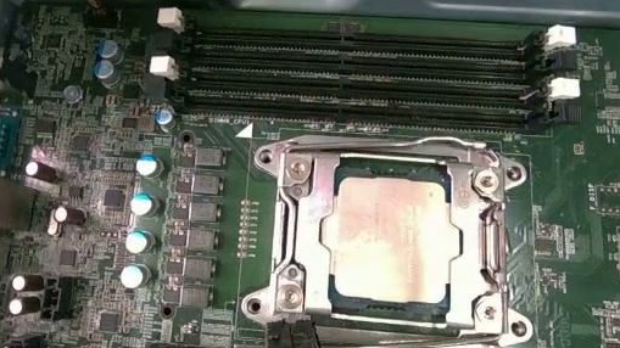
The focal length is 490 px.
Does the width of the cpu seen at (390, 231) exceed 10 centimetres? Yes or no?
No
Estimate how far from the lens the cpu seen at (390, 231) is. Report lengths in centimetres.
17.2 centimetres
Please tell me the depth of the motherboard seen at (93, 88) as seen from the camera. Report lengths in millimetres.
199 millimetres
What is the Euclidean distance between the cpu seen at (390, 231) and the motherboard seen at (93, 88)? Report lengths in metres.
0.130 metres
